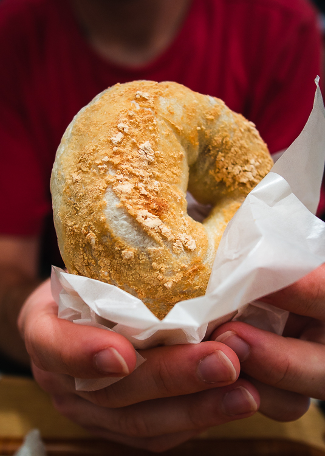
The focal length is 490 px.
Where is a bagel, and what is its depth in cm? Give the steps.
Location: (151, 186)
Opposite edges: (104, 281), (198, 93)
Span in the image = √((198 − 104)² + (281 − 93)²) = 210 px
Real span ≈ 9.5 cm
Distance = focal length × real span ÷ span in the image = 490 × 9.5 ÷ 210 = 22.2 cm
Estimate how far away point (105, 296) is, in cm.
21.1
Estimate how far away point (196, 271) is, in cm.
21.8
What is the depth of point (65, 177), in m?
0.22
